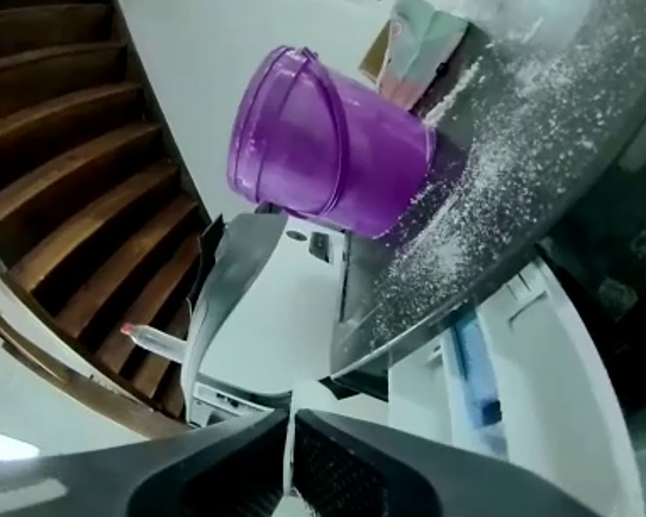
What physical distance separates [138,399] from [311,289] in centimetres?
121.5

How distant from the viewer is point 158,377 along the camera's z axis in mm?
1159

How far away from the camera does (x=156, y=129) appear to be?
127.0cm

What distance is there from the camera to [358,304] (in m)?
0.241

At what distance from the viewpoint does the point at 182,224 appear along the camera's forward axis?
1.511 meters

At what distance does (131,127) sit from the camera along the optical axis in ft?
3.770

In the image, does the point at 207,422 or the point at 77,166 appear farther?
the point at 77,166

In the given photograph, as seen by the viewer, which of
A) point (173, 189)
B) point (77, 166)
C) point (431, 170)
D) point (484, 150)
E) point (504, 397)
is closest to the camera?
point (504, 397)

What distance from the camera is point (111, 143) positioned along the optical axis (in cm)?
99.3

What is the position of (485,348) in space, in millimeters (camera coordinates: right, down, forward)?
(111, 58, 154)

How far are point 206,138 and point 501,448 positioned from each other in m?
1.733

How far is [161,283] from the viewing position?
1.333m

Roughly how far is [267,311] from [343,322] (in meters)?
0.238

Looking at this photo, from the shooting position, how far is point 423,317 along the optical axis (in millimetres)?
139

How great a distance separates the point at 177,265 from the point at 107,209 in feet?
1.876

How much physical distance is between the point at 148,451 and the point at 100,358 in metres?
1.369

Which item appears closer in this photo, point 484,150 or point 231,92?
point 484,150

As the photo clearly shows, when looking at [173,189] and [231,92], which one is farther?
[173,189]

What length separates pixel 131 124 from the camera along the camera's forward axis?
117.0 cm

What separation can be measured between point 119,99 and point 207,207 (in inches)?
34.33

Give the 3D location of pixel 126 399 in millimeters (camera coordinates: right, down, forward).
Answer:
(-1045, 738, 1018)

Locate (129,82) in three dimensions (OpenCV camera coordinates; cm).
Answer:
(-107.4, -105.7, 110.6)

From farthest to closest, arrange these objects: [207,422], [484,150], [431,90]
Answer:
[207,422] → [431,90] → [484,150]
